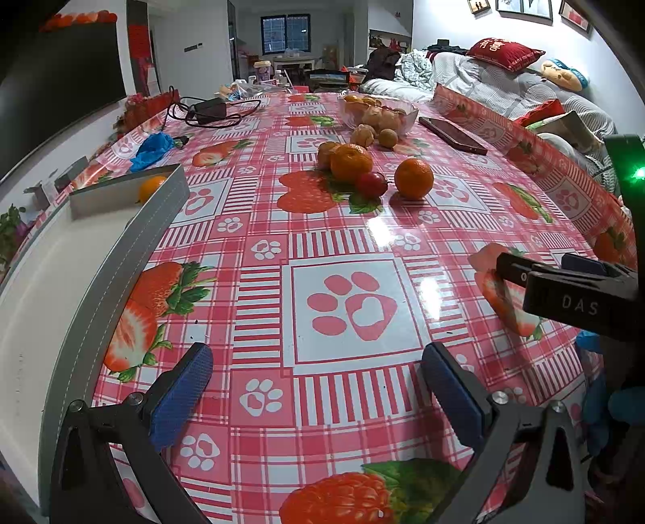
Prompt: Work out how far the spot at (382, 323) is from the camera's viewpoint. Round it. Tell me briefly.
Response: About 5 inches.

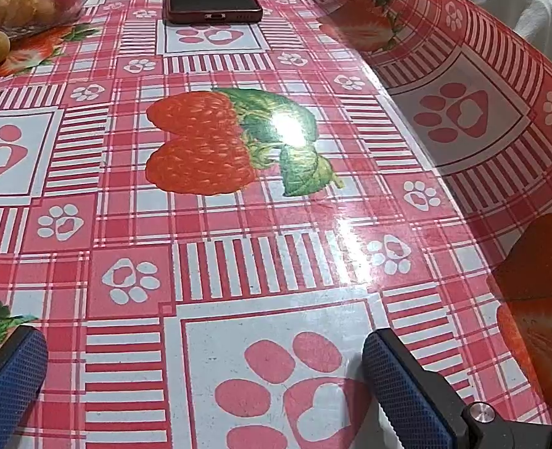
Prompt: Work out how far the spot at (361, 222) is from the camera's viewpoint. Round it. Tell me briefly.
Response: About 6 inches.

